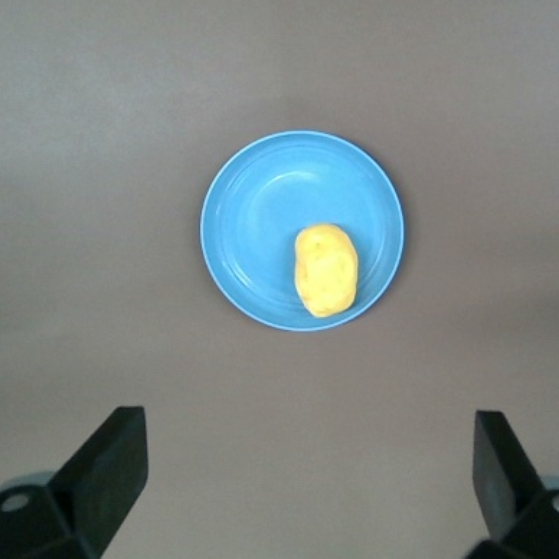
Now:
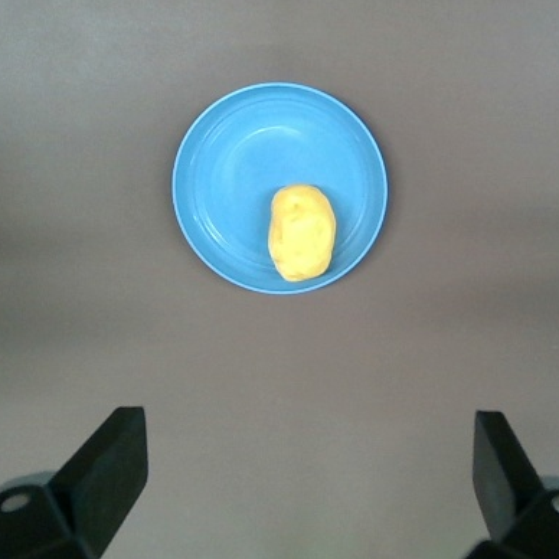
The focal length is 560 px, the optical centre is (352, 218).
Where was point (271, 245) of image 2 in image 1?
[298, 284]
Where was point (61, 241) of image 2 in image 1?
[101, 298]
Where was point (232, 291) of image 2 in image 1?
[265, 332]
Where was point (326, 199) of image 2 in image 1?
[346, 235]
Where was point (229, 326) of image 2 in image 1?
[265, 366]
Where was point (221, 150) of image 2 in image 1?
[243, 199]
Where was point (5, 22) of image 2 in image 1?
[39, 102]
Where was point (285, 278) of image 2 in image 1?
[314, 315]
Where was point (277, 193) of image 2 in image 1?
[299, 234]
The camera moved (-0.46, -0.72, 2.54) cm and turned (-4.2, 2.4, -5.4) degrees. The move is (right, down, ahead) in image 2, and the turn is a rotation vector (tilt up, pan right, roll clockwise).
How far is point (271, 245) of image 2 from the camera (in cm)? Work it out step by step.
In image 1: (298, 284)
Lens distortion: small
Without the rotation = (298, 284) rotated by (4.2, -2.4, 5.4) degrees = (271, 236)
Disparity in y = 236 − 245 = -9 px, too small to triangulate
Depth by eye ≈ 51.1 cm
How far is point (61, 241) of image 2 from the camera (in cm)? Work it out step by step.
In image 1: (101, 298)
Lens distortion: small
Without the rotation = (101, 298) rotated by (4.2, -2.4, 5.4) degrees = (69, 232)
Disparity in y = 232 − 241 = -9 px, too small to triangulate
Depth by eye ≈ 54.9 cm
